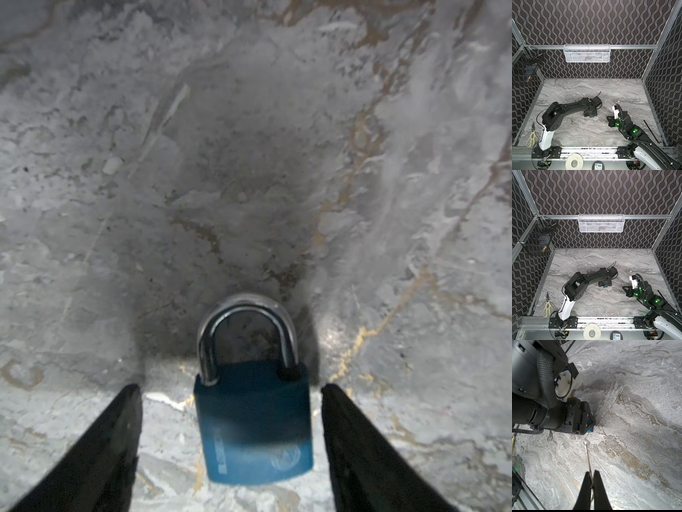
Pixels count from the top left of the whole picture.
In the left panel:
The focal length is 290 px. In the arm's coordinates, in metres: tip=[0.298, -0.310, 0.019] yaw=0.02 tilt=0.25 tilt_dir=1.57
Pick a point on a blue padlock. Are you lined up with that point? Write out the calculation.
Blue padlock: pixel (254, 426)
Going straight down, the gripper lands at: (231, 404)
Offset right in the picture ≈ 0.007 m
Offset up in the picture ≈ -0.002 m
Picture right, in the arm's axes = (cos(yaw), sin(yaw)) = (cos(0.02), sin(0.02)) = (1.000, 0.020)
Picture up, in the arm's axes = (-sin(yaw), cos(yaw)) = (-0.020, 1.000)
Move = offset right × picture right + offset up × picture up = 0.007 × (1.000, 0.020) + (-0.002) × (-0.020, 1.000) = (0.007, -0.002) m
New position = tip + move = (0.298, -0.310) + (0.007, -0.002) = (0.305, -0.312) m
Length of the move = √(0.007² + (-0.002)²) = 0.007 m
Lined up (within 0.02 m)? 0.007 < 0.02, so yes
